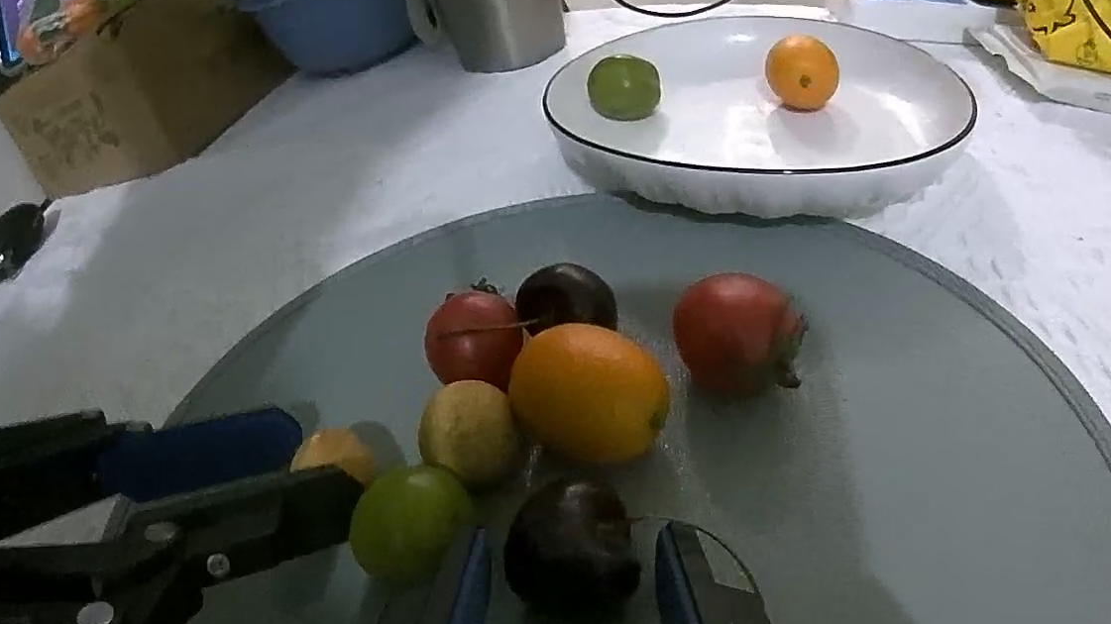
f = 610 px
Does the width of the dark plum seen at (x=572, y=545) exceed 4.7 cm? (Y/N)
N
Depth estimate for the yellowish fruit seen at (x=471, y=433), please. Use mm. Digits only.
137
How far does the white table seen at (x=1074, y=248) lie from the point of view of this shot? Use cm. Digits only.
16.2
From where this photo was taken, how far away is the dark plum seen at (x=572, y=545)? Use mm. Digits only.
113
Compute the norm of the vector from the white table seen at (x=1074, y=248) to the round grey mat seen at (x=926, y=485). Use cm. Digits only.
12.9
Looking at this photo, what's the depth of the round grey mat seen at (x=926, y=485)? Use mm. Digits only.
125
